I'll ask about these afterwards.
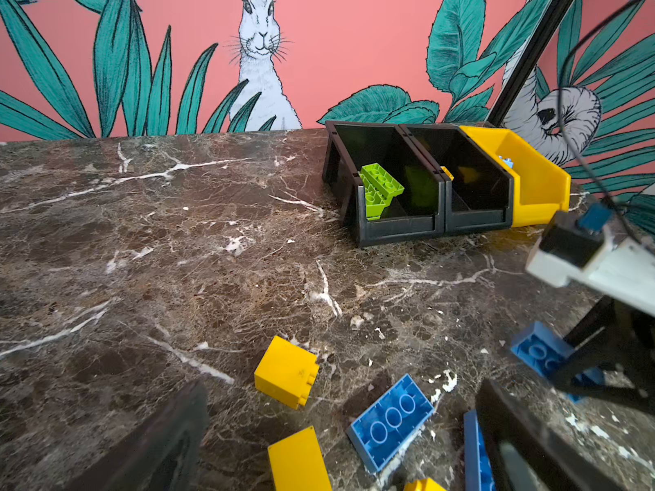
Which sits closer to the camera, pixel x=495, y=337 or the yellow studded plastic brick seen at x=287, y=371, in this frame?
the yellow studded plastic brick seen at x=287, y=371
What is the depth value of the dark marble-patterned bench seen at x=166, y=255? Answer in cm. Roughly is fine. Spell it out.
thirty centimetres
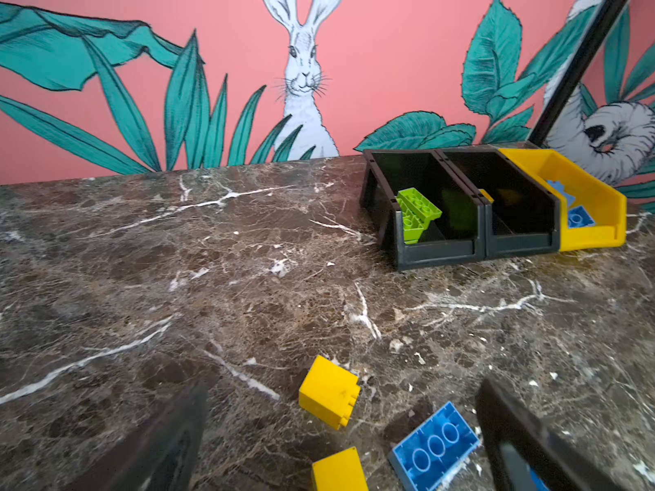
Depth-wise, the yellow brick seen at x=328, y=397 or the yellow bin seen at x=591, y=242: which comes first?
the yellow brick
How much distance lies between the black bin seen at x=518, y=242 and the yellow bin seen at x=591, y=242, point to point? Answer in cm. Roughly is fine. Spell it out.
twelve centimetres
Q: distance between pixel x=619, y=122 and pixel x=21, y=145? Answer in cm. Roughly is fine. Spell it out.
one hundred thirteen centimetres
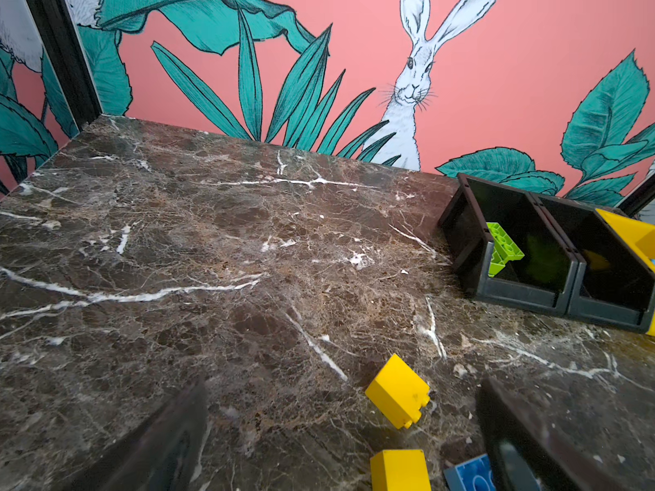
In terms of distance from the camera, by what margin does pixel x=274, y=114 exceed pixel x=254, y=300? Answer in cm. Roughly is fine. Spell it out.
twenty-one centimetres
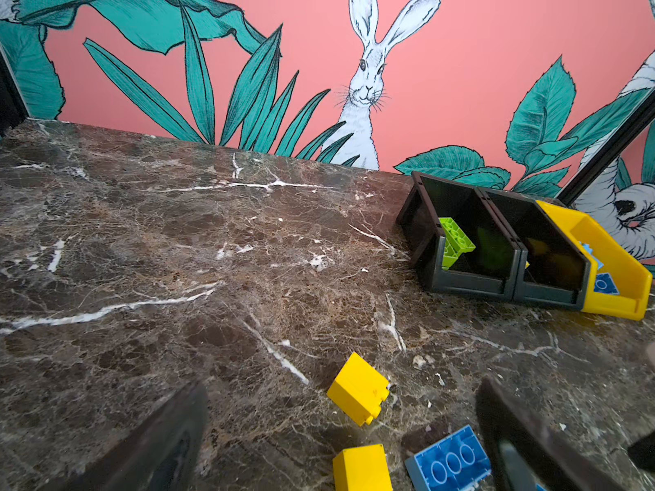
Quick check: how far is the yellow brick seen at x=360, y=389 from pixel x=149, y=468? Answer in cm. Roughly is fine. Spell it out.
nineteen centimetres
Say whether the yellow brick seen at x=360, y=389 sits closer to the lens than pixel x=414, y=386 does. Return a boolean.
true
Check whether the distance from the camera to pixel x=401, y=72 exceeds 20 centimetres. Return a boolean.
true
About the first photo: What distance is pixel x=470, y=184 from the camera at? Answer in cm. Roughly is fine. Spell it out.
forty-four centimetres
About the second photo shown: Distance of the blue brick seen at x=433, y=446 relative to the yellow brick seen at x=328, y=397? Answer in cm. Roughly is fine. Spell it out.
nine centimetres
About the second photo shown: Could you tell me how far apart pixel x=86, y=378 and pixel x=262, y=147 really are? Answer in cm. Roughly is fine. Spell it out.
forty-one centimetres
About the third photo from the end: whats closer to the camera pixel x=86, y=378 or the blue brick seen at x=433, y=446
the blue brick seen at x=433, y=446
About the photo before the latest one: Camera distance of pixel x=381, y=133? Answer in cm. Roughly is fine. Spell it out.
fifty-four centimetres
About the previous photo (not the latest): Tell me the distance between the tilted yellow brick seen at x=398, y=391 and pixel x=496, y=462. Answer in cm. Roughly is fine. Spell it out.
fifteen centimetres
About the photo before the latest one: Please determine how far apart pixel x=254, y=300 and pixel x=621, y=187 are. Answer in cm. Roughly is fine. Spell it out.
ninety-two centimetres
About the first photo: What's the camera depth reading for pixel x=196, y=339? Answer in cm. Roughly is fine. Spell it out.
twenty-five centimetres
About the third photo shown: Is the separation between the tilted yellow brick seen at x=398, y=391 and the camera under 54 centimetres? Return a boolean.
true
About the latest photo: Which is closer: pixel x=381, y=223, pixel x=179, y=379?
pixel x=179, y=379
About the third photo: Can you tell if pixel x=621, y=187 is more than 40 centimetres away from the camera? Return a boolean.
true
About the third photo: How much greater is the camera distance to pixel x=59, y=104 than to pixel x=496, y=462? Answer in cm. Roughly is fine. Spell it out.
thirty-five centimetres
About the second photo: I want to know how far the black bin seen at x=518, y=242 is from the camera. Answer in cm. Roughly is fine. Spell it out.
thirty-five centimetres
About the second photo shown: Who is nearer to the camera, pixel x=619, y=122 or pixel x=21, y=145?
pixel x=21, y=145
